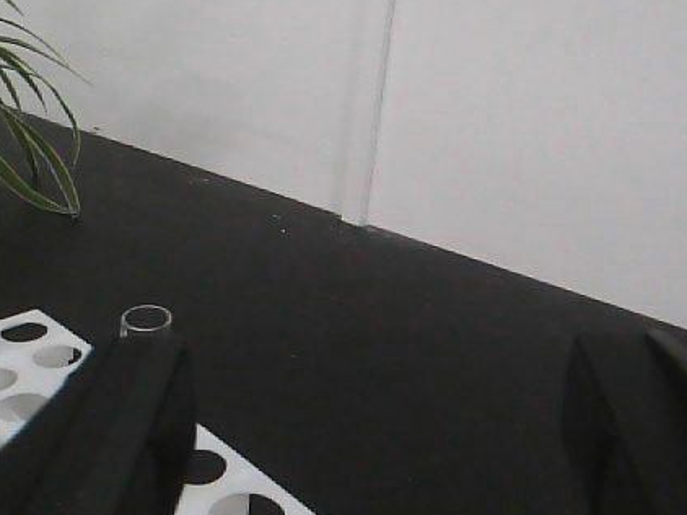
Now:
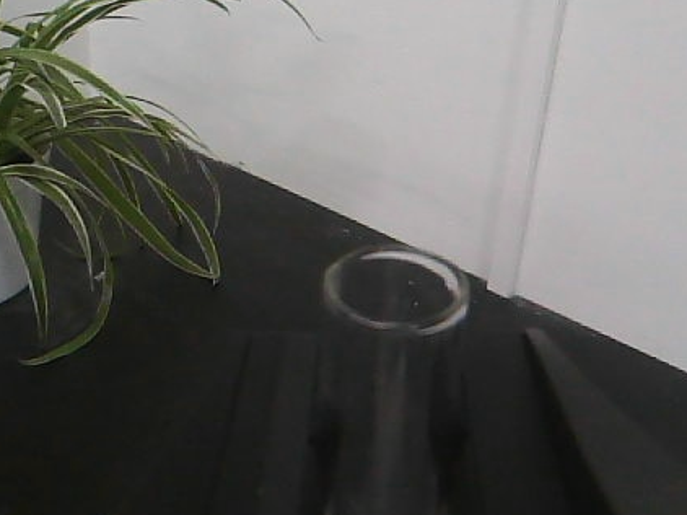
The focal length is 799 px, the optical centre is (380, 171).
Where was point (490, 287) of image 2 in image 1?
[344, 218]
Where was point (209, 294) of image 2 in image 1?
[66, 228]
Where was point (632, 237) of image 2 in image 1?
[465, 157]
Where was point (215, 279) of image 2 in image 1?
[74, 214]
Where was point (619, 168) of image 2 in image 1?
[452, 95]
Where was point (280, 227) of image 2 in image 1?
[139, 177]
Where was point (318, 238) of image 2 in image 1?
[177, 185]
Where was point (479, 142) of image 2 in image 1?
[329, 84]
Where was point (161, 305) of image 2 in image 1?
[20, 234]
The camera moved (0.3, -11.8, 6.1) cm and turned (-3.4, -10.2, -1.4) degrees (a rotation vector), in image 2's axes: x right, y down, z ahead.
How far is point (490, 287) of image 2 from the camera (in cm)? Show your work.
Match in image 1: (344, 218)
Lens distortion: small
With the camera's turn undone = (344, 218) rotated by (3.4, 10.2, 1.4) degrees = (486, 171)
Parallax in y = 171 − 287 = -116 px
Pixels from centre = 171 − 171 = 0 px
Depth = (focal length × move down − pixels from centre × move ahead) / parallax = (799 × (-11.8) − 0 × 6.1) / (-116) = (-9428.2 − 0) / (-116) = -9428.2 / (-116) = 81.3 cm
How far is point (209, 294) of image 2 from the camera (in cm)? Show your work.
Match in image 1: (66, 228)
Lens distortion: small
With the camera's turn undone = (66, 228) rotated by (3.4, 10.2, 1.4) degrees = (221, 173)
Parallax in y = 173 − 294 = -121 px
Pixels from centre = 173 − 171 = 2 px
Depth = (focal length × move down − pixels from centre × move ahead) / parallax = (799 × (-11.8) − 2 × 6.1) / (-121) = (-9428.2 − 12.2) / (-121) = -9440.4 / (-121) = 78.0 cm
